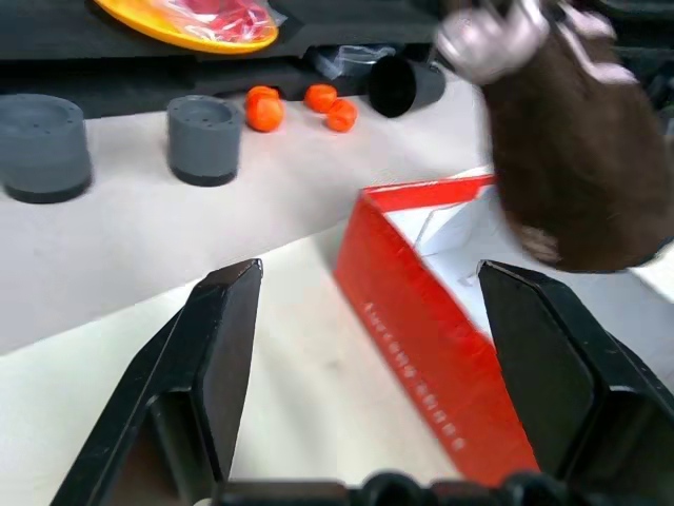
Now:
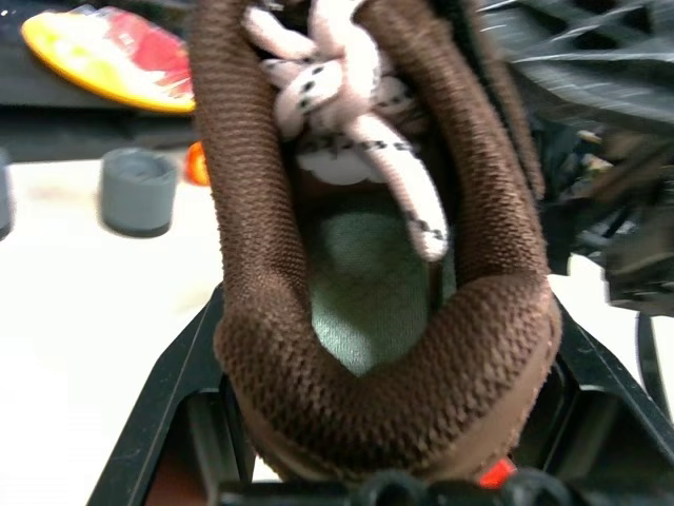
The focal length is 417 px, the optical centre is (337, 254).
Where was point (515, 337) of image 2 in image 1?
out of view
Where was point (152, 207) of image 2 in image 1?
[219, 152]
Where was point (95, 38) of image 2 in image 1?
out of view
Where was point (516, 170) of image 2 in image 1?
out of view
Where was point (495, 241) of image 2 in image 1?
out of view
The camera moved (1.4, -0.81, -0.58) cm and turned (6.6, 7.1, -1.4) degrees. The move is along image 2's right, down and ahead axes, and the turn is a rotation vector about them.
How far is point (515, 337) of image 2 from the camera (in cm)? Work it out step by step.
Same point in image 1: out of view, so can't triangulate
Depth ≈ 5.2 cm
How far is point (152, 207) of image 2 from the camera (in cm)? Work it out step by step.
Same point in image 1: (219, 152)
Lens distortion: small
Without the rotation = (219, 152) rotated by (-6.6, -7.1, 1.4) degrees = (166, 195)
Disparity in x = 166 − 152 = 14 px
Pixels from centre = 166 − 337 = -171 px
Depth = (focal length × move right − pixels from centre × move ahead) ÷ disparity = (417 × 1.4 − (-171) × (-0.58)) ÷ 14 = (583.8 − 99.18) ÷ 14 = 484.62 ÷ 14 = 34.6 cm
